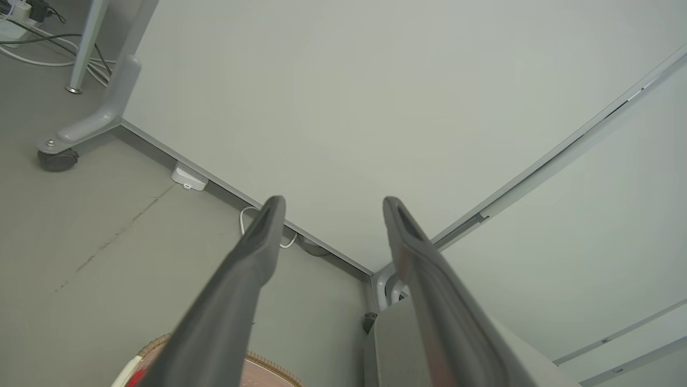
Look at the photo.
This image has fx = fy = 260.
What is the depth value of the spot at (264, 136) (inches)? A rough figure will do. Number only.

27

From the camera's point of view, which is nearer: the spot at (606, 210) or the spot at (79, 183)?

spot at (79, 183)

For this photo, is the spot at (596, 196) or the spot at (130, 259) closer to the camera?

spot at (130, 259)

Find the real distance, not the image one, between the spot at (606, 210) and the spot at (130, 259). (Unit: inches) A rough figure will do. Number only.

53

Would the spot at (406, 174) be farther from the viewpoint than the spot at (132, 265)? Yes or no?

yes

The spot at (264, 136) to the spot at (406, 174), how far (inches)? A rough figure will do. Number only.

16

